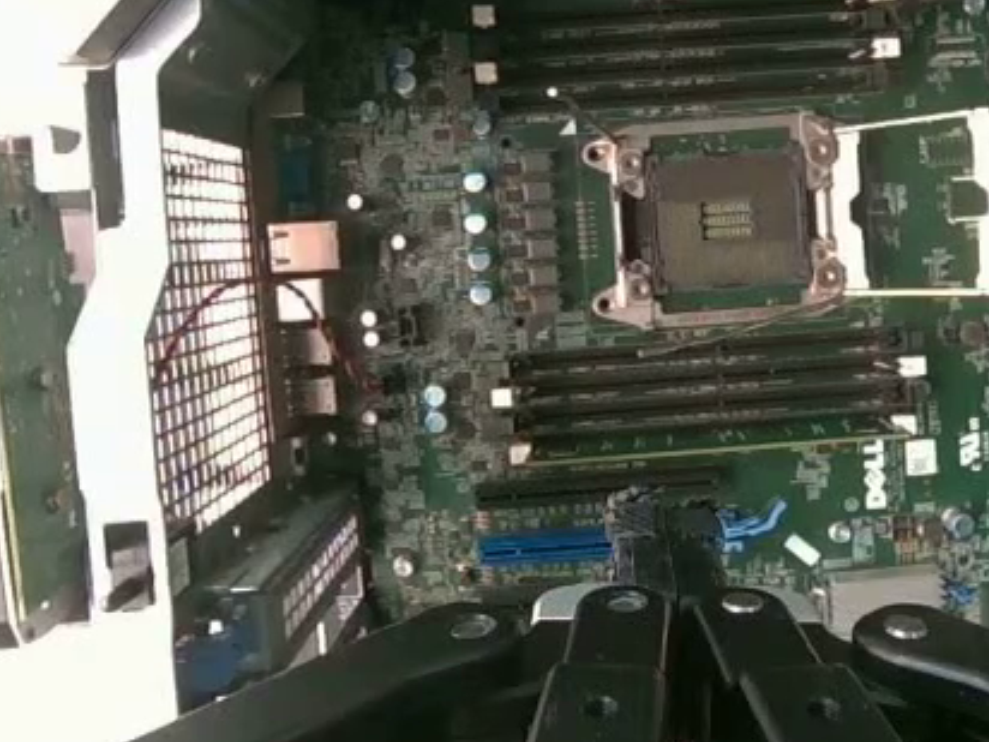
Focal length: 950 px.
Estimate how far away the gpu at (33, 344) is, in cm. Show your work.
Physical size ≈ 16.2 cm
Endpoints: (12, 140), (62, 623)
Size in pixels = √((62 - 12)² + (623 - 140)²) = 486 px
Distance from the camera = focal length × physical size / size in pixels = 950 × 16.2 / 486 = 31.7 cm
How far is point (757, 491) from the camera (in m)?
0.357
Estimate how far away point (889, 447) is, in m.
0.358
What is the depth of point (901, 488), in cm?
35.9
